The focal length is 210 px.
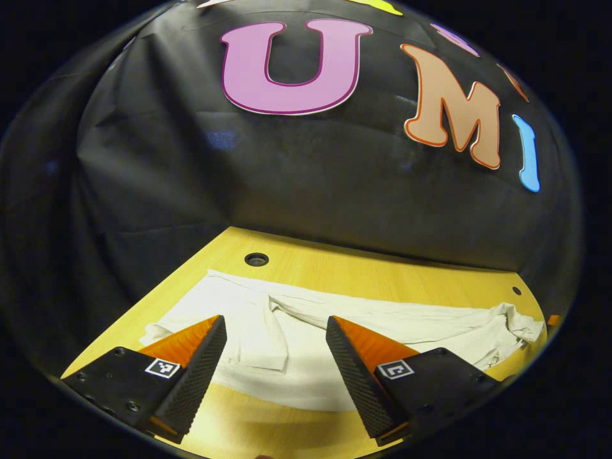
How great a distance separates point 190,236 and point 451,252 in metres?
0.241

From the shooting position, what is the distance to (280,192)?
0.141 meters

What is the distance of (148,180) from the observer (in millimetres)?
128

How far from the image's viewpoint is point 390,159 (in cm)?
11.1

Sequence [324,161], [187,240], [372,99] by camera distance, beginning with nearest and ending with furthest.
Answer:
[372,99] → [324,161] → [187,240]

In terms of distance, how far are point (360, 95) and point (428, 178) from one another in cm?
7.1

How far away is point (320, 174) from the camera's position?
127 mm

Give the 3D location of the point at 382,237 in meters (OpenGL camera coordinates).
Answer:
(0.060, -0.007, -0.151)

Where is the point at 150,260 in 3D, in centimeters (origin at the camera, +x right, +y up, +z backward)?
(-16.7, -3.8, -17.2)

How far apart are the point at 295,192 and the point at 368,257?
81 millimetres

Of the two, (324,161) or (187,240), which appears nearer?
(324,161)

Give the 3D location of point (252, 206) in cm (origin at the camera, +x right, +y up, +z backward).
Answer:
(-4.2, 2.0, -15.6)

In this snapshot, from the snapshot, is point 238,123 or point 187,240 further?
point 187,240

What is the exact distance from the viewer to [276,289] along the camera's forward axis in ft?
0.367

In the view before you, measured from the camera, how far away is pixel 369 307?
0.341 ft

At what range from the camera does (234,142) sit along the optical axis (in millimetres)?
120

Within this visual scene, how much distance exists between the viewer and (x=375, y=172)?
119mm

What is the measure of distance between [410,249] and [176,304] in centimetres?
17.1

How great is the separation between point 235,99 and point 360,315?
16.2 cm

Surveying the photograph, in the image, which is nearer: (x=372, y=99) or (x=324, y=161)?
(x=372, y=99)

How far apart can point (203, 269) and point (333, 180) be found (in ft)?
0.355

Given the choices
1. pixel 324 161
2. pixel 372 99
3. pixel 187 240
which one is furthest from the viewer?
pixel 187 240

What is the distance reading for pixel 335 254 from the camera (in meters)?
0.156
